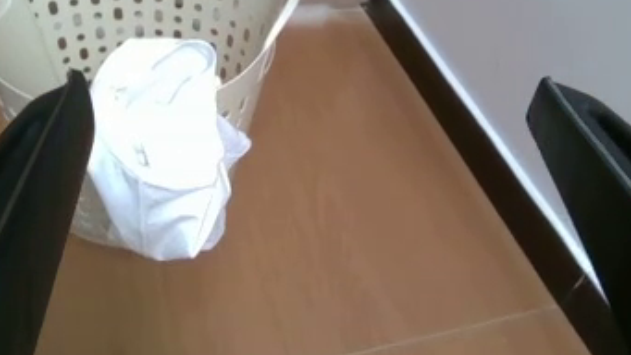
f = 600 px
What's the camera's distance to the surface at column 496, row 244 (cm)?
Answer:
It's roughly 102.2 cm from the lens.
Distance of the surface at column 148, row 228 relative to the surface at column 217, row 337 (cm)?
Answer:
24.9 cm
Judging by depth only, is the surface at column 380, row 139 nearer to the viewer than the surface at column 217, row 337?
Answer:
No
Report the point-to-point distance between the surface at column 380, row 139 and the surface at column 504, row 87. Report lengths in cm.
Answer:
Straight line: 23.8 cm.
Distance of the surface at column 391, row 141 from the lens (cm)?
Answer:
I'd estimate 115.5 cm.
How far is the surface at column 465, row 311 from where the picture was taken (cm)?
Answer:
It's 92.6 cm away.
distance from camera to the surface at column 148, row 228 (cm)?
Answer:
The camera is 65.7 cm from the surface at column 148, row 228.
